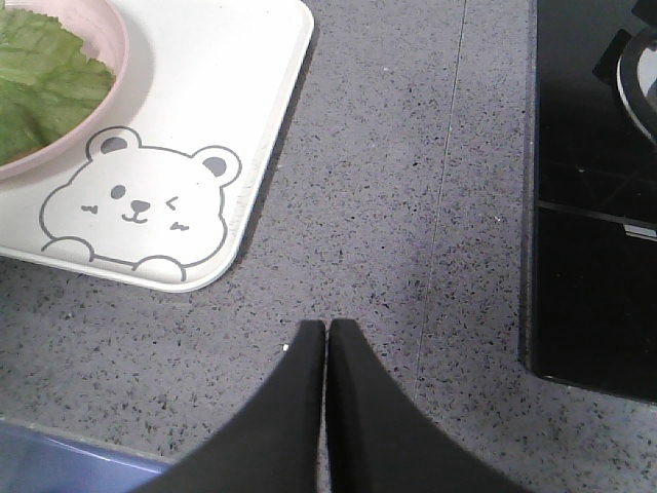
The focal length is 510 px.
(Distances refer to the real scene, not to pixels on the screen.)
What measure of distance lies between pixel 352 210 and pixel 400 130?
76 mm

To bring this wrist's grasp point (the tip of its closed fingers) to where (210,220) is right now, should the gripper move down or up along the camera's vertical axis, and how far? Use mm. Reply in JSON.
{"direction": "up", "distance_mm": 36}

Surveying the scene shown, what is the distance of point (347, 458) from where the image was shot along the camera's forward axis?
71mm

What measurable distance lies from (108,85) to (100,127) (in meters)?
0.029

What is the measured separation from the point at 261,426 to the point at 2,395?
0.819 feet

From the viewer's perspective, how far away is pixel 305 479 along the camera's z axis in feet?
0.196

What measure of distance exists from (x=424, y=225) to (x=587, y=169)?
12.1 cm

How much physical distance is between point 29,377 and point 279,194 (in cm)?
17.0

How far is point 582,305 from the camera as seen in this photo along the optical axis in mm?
293

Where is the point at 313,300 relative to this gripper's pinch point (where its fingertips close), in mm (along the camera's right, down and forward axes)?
(-9, 11, 172)

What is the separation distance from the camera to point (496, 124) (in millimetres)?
367

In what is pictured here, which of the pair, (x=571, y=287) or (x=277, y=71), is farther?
(x=277, y=71)

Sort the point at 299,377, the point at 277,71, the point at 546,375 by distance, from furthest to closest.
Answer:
the point at 277,71 → the point at 546,375 → the point at 299,377

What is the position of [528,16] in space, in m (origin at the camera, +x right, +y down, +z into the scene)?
(0.167, -0.179, 0.431)

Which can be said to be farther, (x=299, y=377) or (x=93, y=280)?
(x=93, y=280)

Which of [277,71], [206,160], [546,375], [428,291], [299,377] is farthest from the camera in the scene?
[277,71]

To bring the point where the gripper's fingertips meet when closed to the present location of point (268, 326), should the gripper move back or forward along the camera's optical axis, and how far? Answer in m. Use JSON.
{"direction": "forward", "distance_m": 0.164}

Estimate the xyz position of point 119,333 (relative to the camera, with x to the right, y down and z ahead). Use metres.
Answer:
(-0.114, 0.056, 0.279)

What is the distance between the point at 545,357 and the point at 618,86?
22.8 cm

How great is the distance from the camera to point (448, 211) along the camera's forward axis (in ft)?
1.076

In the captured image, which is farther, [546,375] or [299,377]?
[546,375]

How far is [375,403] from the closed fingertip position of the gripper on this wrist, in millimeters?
41

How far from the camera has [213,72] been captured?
1.235 ft

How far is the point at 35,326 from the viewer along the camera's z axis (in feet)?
0.916

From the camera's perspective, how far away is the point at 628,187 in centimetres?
33.8

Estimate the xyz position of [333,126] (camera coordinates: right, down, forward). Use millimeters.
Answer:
(3, -73, 359)

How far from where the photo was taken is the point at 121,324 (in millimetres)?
281
